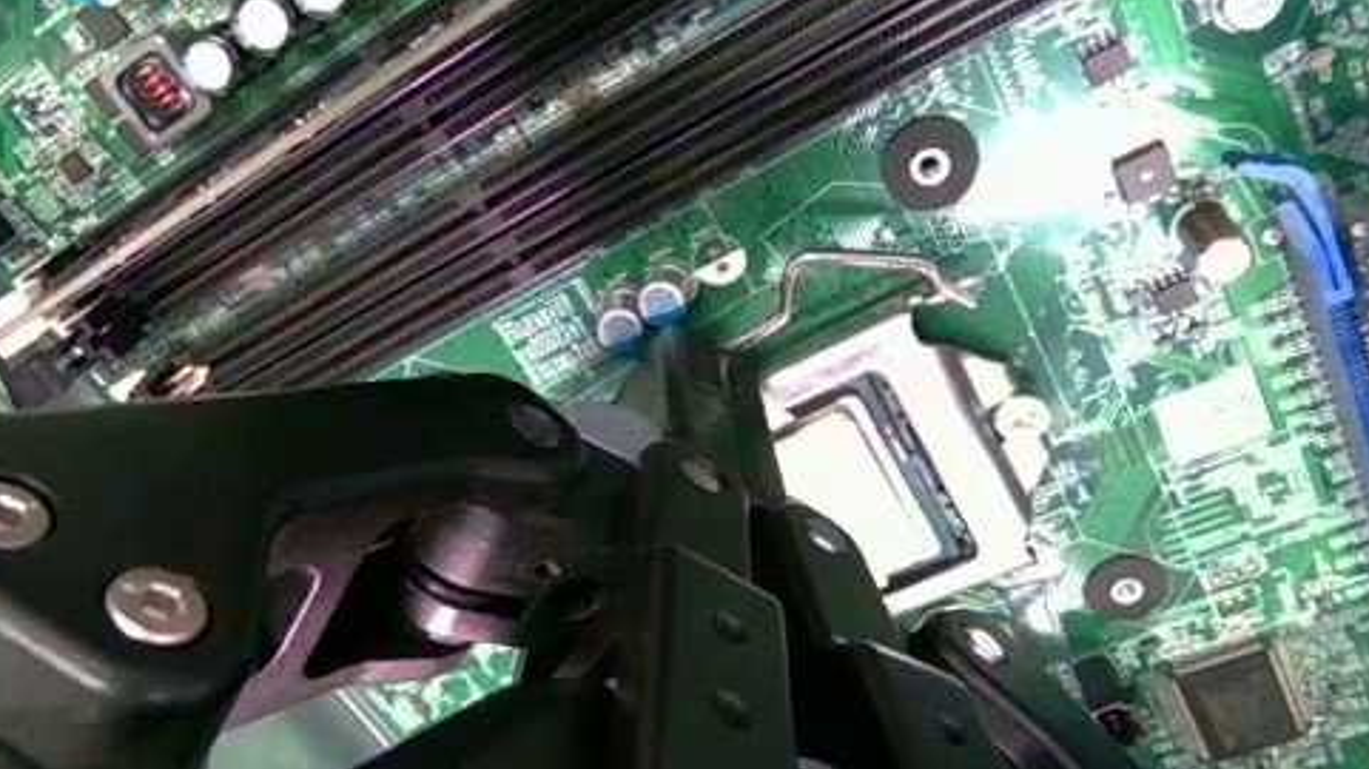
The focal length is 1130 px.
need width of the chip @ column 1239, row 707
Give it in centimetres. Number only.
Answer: 1.7
